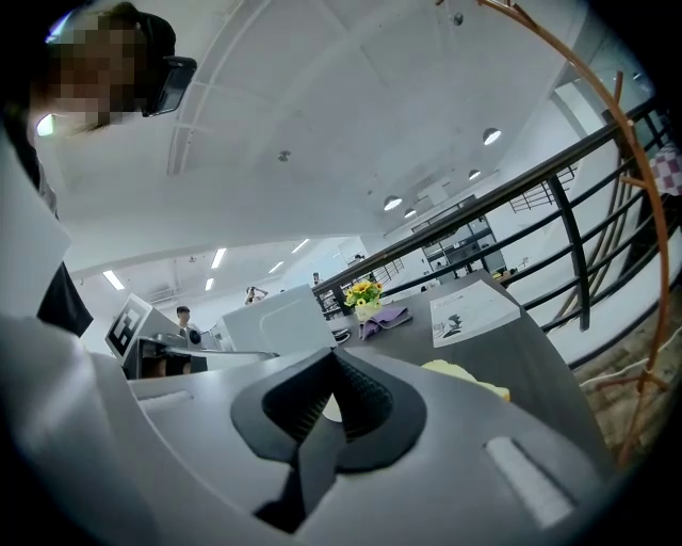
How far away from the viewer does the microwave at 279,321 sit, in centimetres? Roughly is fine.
It's roughly 41 cm from the lens.
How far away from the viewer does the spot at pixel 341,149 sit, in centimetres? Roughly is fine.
It's roughly 278 cm from the lens.
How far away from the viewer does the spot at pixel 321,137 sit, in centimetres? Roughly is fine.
It's roughly 238 cm from the lens.
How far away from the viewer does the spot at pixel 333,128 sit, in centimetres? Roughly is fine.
It's roughly 228 cm from the lens.
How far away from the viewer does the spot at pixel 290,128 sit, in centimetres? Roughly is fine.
It's roughly 203 cm from the lens.
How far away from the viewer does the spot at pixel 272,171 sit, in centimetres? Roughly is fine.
It's roughly 268 cm from the lens.
